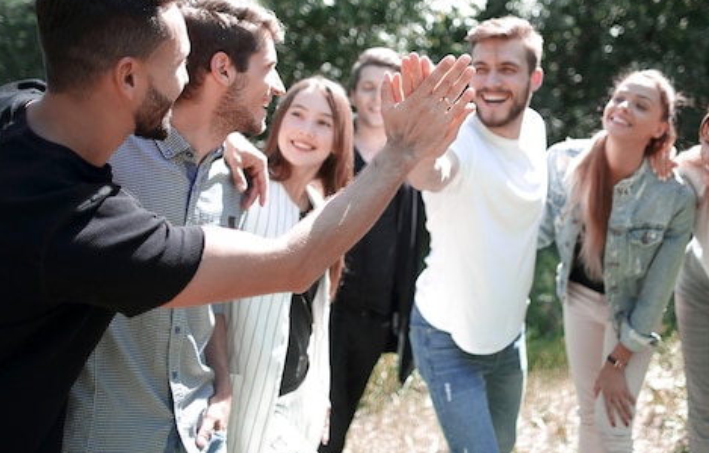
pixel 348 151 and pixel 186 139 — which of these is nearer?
pixel 186 139

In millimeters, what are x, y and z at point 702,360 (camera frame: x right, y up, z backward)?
(1495, -575, -4204)

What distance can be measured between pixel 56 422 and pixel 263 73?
1122mm

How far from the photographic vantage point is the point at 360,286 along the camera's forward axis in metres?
4.70

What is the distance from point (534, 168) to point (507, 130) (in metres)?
0.19

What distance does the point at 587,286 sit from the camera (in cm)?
414

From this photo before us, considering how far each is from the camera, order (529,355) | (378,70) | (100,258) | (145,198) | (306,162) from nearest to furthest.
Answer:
(100,258) < (145,198) < (306,162) < (378,70) < (529,355)

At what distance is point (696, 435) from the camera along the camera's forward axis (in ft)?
13.8

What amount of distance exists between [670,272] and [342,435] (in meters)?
1.69

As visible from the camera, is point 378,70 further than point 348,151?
Yes

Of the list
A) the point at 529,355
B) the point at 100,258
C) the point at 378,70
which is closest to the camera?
the point at 100,258

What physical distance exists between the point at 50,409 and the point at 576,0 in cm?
935

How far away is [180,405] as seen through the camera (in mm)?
2490

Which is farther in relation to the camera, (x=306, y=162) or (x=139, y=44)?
(x=306, y=162)

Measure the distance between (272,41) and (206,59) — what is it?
23 cm

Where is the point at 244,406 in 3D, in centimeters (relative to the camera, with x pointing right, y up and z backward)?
(-33, -54, -294)

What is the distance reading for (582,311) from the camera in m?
4.14

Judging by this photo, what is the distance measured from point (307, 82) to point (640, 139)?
134 cm

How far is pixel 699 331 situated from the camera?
420cm

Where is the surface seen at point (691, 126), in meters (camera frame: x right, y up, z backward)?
(3.25, 0.97, -9.40)

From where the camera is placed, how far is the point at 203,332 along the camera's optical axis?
2654mm

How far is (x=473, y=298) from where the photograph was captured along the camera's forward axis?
144 inches

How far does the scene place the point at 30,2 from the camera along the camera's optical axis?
25.9 ft
